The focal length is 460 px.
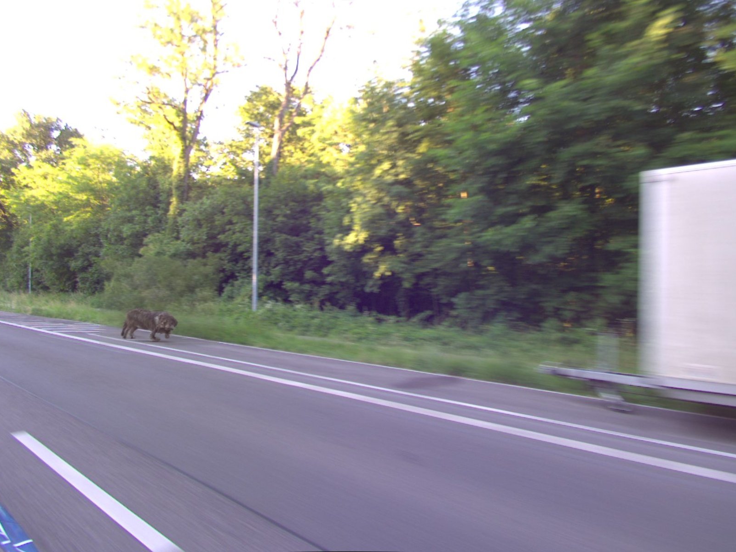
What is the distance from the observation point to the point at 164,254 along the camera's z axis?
24666 millimetres

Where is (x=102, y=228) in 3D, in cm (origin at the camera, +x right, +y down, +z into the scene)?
(-1821, -317, 3076)

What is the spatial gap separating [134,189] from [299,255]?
15.9 meters

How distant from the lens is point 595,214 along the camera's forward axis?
1223 centimetres

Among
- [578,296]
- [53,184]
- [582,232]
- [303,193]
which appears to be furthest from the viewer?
[53,184]

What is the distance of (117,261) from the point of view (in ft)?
94.2

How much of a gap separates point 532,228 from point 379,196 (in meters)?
6.68

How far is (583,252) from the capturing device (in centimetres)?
1326

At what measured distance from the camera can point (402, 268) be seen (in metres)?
16.2

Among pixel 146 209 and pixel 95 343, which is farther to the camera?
pixel 146 209

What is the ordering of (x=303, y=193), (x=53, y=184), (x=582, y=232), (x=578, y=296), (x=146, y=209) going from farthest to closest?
(x=53, y=184) > (x=146, y=209) > (x=303, y=193) > (x=578, y=296) > (x=582, y=232)

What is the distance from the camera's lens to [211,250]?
24.9 m

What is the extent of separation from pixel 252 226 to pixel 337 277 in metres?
4.84

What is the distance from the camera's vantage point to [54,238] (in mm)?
34672

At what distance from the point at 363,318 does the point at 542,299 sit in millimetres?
6631

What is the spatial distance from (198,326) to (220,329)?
0.90m

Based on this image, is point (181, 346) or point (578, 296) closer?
point (181, 346)

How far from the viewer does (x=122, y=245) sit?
30651 millimetres

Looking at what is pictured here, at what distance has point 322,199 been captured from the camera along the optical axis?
23718mm

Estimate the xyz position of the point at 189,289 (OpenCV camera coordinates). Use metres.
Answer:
(-5.15, 0.37, 13.04)

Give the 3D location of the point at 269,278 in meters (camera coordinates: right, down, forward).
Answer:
(-4.95, 0.10, 22.82)

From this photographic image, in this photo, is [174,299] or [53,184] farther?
[53,184]

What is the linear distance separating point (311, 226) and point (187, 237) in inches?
303
